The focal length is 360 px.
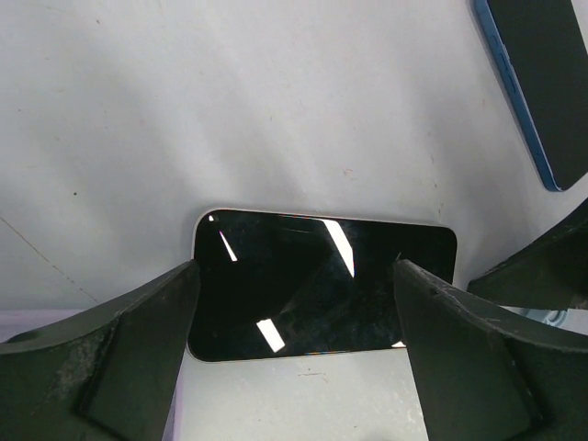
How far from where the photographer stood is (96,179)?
0.484ft

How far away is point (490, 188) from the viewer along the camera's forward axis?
8.96 inches

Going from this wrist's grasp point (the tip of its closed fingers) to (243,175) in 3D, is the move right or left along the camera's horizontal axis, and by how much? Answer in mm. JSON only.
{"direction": "left", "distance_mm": 23}

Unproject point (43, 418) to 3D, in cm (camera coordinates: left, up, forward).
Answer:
(4.5, -3.5, 6.3)

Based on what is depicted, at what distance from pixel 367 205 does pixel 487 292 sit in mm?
96

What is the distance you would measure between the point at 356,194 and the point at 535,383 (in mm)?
139

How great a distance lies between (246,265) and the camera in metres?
0.17

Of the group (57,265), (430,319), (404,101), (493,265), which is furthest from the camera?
(493,265)

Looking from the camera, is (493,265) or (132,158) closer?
(132,158)

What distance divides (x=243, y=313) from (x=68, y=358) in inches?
4.11

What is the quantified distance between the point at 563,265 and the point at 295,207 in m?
0.16

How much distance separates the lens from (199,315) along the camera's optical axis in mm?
162

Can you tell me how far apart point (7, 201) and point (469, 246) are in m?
0.24

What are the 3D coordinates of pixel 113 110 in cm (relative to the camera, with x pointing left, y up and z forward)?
(7.7, 4.7, 14.9)

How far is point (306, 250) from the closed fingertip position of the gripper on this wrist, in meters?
0.03

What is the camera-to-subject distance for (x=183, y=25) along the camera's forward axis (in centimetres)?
15.8

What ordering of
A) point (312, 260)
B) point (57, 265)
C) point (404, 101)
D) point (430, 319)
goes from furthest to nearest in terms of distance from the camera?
point (404, 101) > point (312, 260) > point (57, 265) > point (430, 319)

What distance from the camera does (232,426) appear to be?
0.561 feet

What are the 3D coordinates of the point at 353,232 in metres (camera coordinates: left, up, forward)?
(-0.029, -0.005, 0.188)

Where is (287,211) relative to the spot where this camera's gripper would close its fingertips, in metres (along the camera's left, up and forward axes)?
(0.003, 0.023, 0.029)

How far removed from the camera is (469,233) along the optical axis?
222mm

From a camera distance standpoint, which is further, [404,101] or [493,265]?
[493,265]

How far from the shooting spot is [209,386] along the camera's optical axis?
0.546ft

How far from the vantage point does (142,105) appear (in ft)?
0.50

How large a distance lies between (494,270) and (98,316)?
0.21m

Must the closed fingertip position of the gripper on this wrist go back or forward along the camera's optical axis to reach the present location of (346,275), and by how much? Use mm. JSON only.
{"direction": "forward", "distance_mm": 38}

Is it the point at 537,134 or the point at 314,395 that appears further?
the point at 537,134
